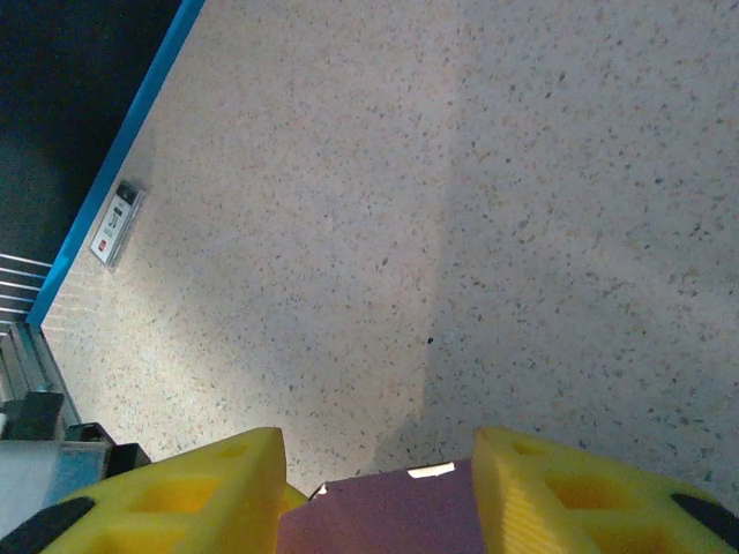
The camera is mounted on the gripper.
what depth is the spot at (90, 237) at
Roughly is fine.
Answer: 523mm.
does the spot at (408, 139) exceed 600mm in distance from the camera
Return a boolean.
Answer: False
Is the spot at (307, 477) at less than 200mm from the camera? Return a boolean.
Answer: False
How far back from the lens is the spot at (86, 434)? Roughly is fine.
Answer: 169mm.
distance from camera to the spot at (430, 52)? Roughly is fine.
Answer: 299mm.
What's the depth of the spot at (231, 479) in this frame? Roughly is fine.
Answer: 68mm.
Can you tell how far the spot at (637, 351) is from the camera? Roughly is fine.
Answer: 195mm.
